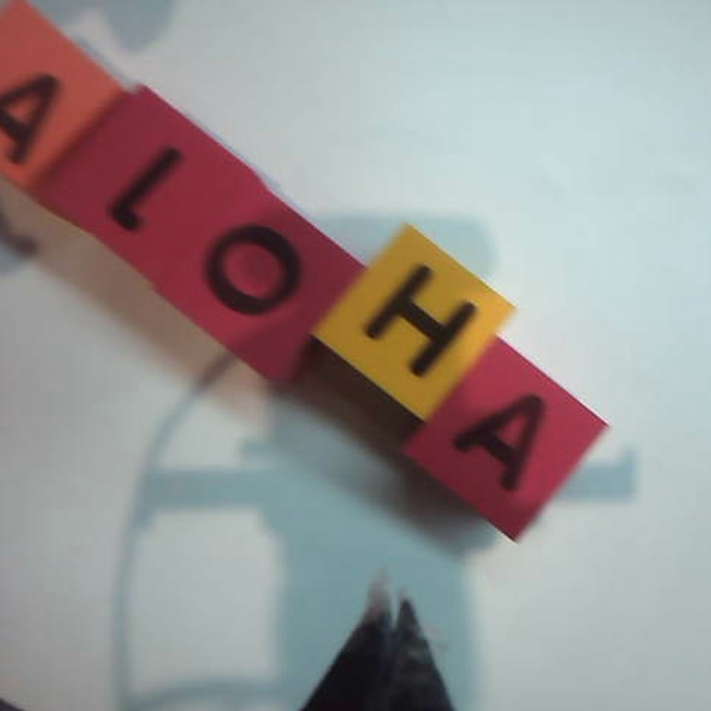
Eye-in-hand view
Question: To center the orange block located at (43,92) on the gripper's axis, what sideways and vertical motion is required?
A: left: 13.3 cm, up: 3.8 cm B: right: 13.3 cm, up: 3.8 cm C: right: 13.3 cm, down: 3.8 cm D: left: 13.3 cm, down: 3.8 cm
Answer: A: left: 13.3 cm, up: 3.8 cm

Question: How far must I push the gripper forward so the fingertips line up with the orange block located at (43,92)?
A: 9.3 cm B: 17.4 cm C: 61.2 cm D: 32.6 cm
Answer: B: 17.4 cm

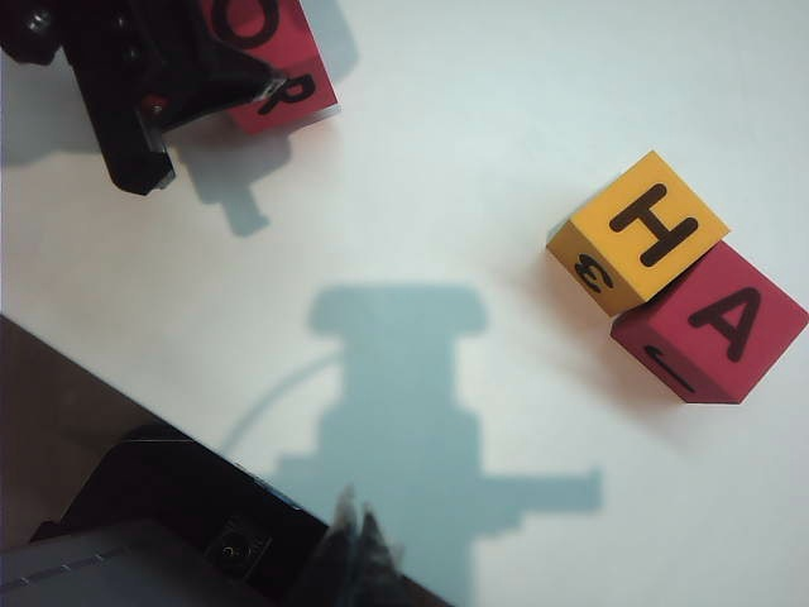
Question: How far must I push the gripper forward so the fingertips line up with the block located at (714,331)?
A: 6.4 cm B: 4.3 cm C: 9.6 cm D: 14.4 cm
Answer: D: 14.4 cm

